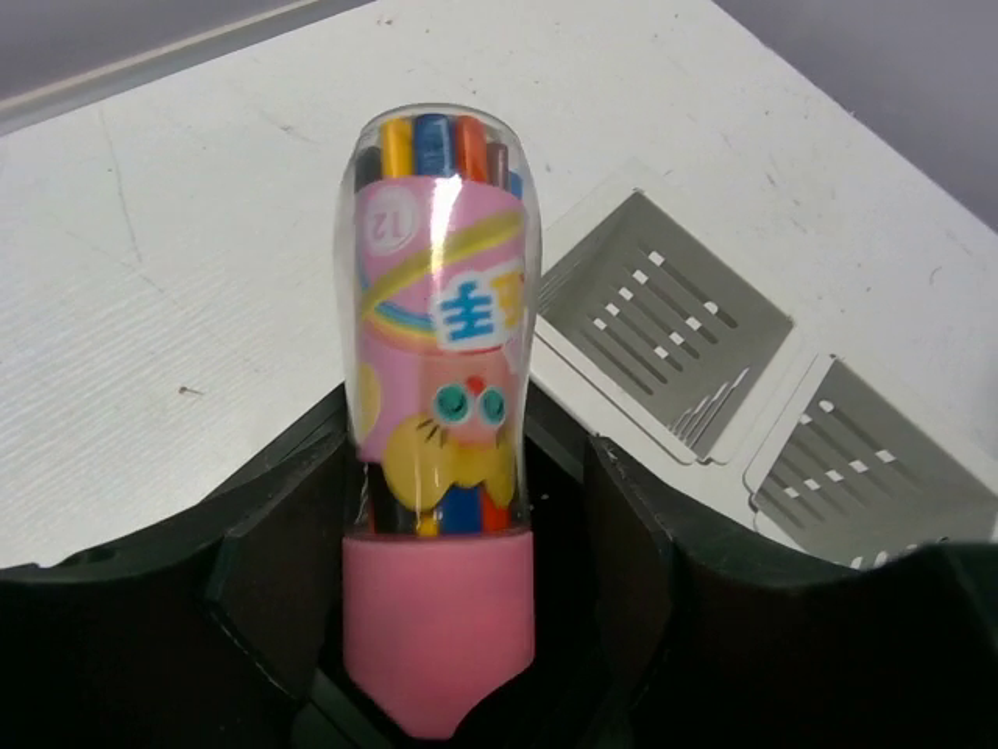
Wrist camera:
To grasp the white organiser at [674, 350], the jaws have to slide right.
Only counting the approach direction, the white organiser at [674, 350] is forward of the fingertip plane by 10 cm.
